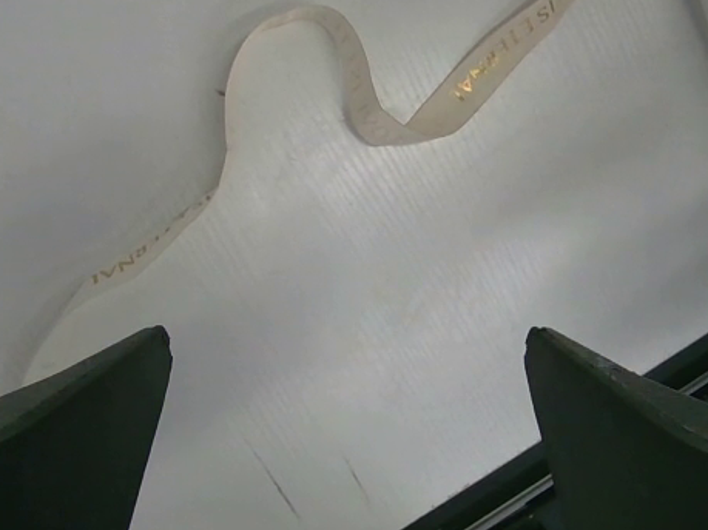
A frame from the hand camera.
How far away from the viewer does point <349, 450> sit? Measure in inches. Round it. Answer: 14
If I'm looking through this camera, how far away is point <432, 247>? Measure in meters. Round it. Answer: 0.35
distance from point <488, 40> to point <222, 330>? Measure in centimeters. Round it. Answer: 22
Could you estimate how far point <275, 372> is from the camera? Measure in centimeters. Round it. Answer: 34
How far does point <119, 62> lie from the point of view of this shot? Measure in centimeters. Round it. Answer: 30
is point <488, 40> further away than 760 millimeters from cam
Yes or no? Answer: no
